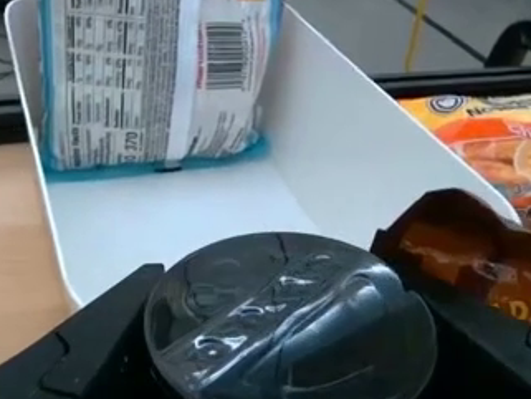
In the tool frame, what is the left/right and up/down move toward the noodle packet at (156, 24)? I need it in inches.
Left by 1.4 inches, then up by 1.7 inches
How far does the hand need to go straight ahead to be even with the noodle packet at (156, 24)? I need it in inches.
5.4 inches
